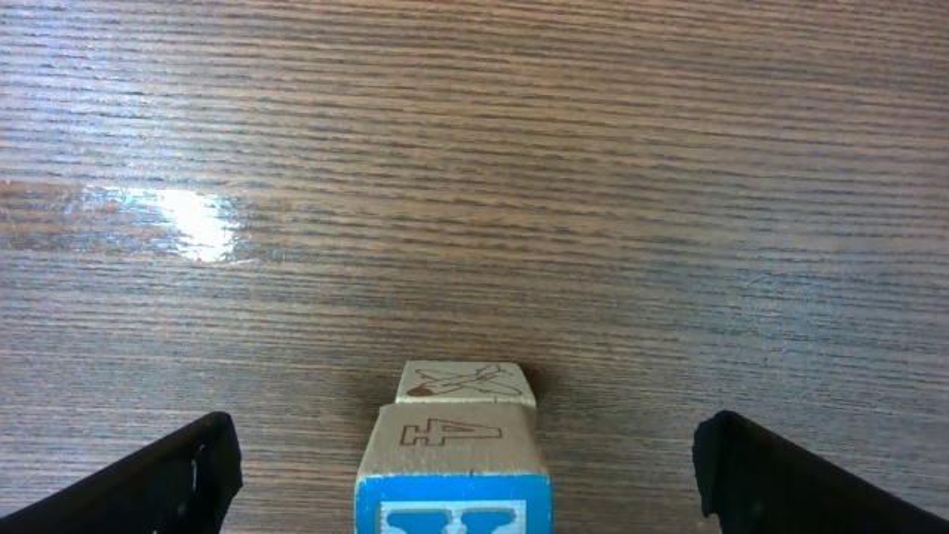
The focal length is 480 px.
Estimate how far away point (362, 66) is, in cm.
12.5
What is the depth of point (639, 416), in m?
0.136
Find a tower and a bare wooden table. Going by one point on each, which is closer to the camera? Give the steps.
Tower: pixel (451, 463), depth ≈ 8.0 cm
Bare wooden table: pixel (475, 177), depth ≈ 12.9 cm
Depths: 8.0 < 12.9
Closer to the camera: tower
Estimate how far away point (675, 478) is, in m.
0.138
